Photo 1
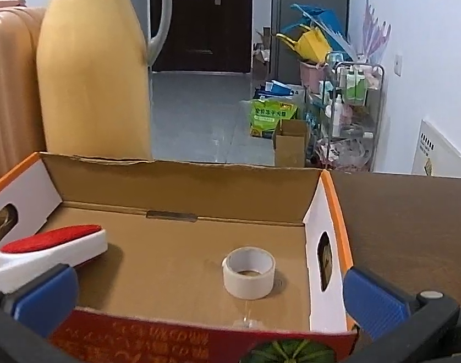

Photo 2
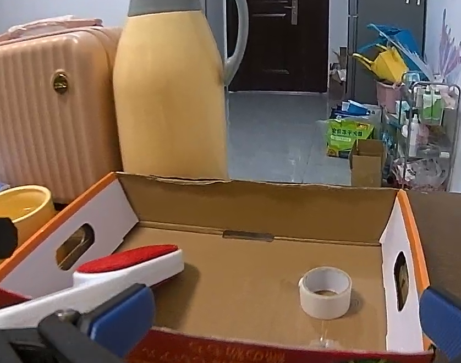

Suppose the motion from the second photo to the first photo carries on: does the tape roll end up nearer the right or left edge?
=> left
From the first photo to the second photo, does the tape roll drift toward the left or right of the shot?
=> right
